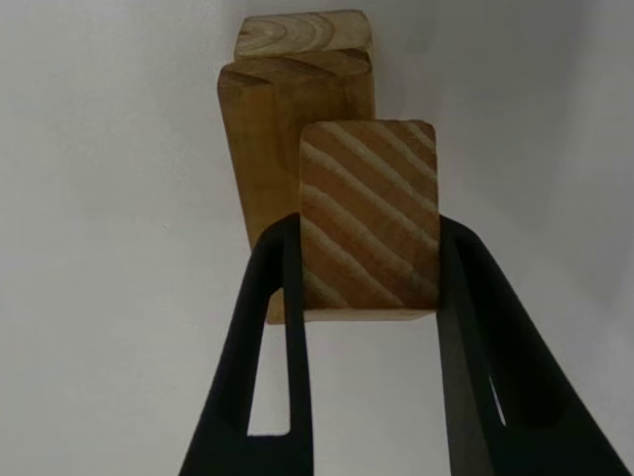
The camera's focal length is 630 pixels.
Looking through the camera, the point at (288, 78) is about 4.6 in away.
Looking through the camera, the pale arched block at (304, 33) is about 5.3 in away.
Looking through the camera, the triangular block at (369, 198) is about 4.3 in away.
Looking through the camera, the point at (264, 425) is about 9.5 in away.
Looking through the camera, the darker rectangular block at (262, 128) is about 4.6 in away.
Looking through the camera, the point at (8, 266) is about 7.8 in away.
